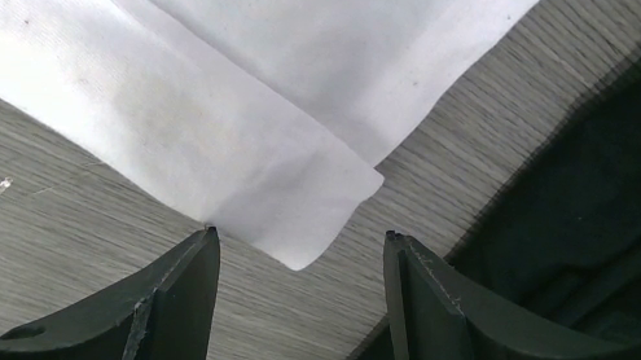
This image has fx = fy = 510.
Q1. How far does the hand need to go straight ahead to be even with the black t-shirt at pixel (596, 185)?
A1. ~23 mm

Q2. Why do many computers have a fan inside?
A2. The fan moves air to keep the computer's parts from getting too hot.

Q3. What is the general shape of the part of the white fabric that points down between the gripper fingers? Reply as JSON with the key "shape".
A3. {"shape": "long strip with a blunt end"}

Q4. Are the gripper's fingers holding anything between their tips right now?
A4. No, there is nothing held between the gripper's fingertips.

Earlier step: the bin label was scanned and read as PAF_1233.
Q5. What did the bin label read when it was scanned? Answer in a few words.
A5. PAF_1233

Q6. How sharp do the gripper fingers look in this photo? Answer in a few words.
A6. Slightly soft, not very sharp

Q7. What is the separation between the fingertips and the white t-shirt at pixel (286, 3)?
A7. ~68 mm

